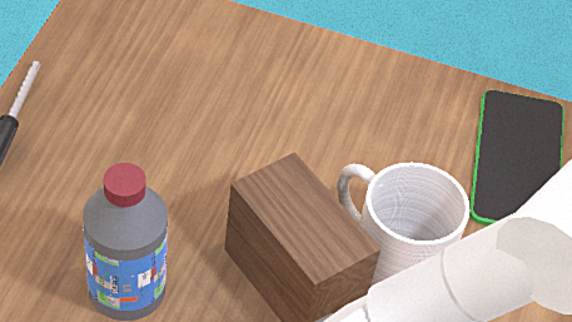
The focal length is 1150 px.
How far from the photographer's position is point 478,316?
2.039 feet

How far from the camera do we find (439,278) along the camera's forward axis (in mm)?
625

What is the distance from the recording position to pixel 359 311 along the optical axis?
652 millimetres

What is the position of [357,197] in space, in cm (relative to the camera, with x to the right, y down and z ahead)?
(6.1, 3.1, 99.4)

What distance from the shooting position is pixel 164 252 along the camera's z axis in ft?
2.82

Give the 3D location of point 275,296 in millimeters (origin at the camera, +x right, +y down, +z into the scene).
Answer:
(-8, 105, 895)

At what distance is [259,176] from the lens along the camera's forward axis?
2.906ft

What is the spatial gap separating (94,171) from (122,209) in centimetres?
18.3

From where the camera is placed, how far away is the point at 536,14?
2.33 meters

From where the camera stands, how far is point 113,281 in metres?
0.85

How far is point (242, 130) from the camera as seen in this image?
1.03 meters

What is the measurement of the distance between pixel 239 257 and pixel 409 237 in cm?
14.5

